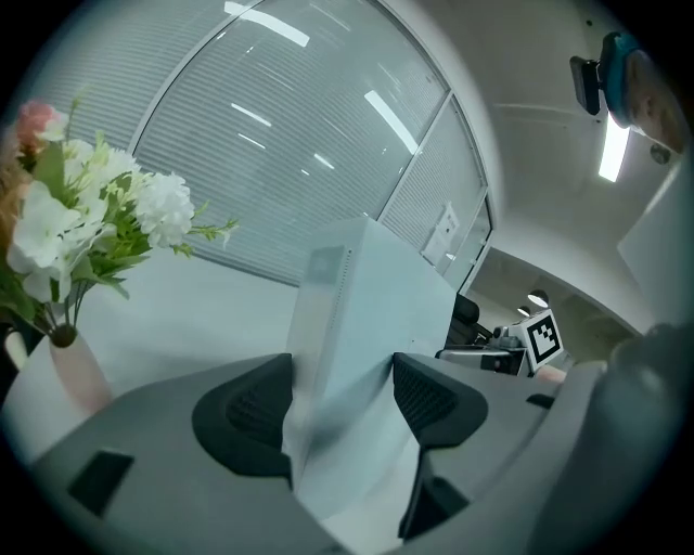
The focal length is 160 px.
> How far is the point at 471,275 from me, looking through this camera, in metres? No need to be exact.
The estimated depth of the point at 471,275 from the camera is 2.31m.
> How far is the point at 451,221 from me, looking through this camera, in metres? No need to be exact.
The estimated depth of the point at 451,221 from the camera is 1.34m.
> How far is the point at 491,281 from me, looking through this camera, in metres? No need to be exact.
The estimated depth of the point at 491,281 from the camera is 4.05m.
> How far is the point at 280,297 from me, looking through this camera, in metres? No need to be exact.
The estimated depth of the point at 280,297 from the camera is 0.65m.
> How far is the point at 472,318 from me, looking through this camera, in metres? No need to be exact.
The estimated depth of the point at 472,318 from the camera is 1.12m.
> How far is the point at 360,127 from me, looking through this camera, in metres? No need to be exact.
The estimated depth of the point at 360,127 from the camera is 0.64m.
